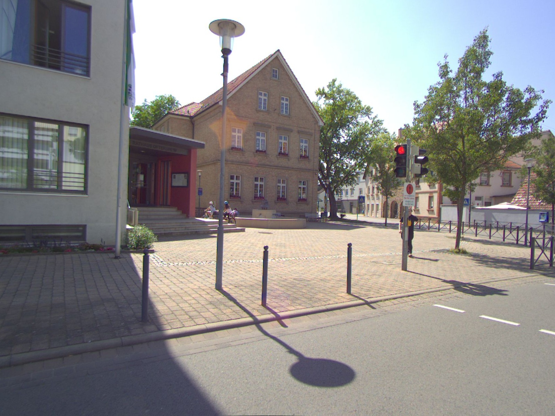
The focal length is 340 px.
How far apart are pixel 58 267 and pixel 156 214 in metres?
9.87

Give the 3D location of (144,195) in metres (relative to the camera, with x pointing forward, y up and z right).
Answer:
(18.26, 0.68, -7.22)

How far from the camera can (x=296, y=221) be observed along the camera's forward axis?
23.2m

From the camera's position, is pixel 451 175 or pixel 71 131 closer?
pixel 71 131

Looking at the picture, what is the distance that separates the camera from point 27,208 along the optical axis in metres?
8.89

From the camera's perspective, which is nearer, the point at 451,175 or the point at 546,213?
the point at 451,175

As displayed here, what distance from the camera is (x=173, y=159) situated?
709 inches

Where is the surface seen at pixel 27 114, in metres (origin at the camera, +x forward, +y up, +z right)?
(8.91, 2.40, -6.68)

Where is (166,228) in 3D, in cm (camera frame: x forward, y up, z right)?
(1357, -82, -445)

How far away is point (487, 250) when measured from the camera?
14.0 meters

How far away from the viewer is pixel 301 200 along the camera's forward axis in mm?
34725

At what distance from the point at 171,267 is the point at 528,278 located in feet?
27.9

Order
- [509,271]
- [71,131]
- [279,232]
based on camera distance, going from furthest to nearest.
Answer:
[279,232] > [71,131] > [509,271]

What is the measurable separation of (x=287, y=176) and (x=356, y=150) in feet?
36.0

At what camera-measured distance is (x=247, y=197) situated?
103ft

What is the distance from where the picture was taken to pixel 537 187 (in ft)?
100

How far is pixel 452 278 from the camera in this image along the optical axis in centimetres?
787

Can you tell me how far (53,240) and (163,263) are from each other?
4.03 metres

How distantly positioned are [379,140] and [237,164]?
18.6 metres

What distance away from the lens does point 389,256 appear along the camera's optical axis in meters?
10.8

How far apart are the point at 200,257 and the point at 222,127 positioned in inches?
157

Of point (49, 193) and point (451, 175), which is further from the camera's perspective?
point (451, 175)

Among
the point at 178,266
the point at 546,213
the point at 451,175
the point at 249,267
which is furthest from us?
the point at 546,213
